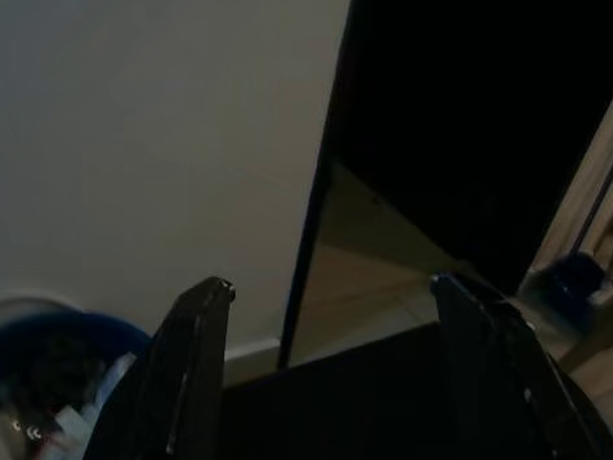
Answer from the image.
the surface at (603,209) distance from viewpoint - 147.5 cm
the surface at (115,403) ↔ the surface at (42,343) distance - 74.4 cm
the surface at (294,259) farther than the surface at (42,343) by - 26.9 cm
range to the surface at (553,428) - 6.9 cm
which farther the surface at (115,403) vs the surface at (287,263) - the surface at (287,263)
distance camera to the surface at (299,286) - 103.8 cm
